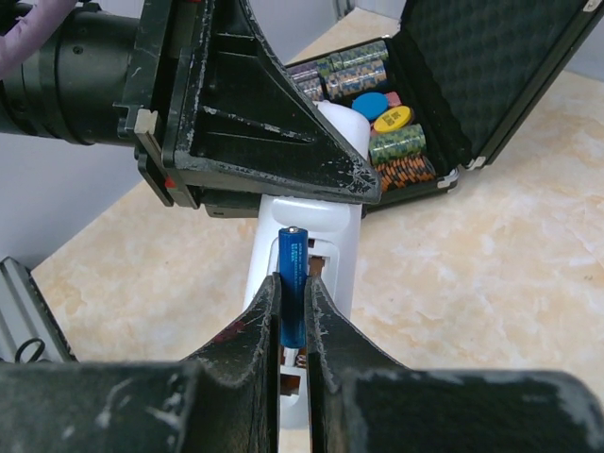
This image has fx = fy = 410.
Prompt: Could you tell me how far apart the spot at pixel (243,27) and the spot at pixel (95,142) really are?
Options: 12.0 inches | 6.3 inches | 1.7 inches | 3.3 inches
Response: 3.3 inches

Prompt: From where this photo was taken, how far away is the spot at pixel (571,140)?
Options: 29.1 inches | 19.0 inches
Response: 19.0 inches

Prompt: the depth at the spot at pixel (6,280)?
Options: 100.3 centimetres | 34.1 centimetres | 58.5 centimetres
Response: 58.5 centimetres

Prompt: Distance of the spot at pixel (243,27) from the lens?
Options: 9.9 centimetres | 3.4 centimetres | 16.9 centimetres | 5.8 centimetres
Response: 16.9 centimetres

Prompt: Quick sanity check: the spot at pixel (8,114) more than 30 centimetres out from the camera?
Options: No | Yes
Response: No

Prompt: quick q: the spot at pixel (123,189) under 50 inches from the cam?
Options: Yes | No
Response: Yes

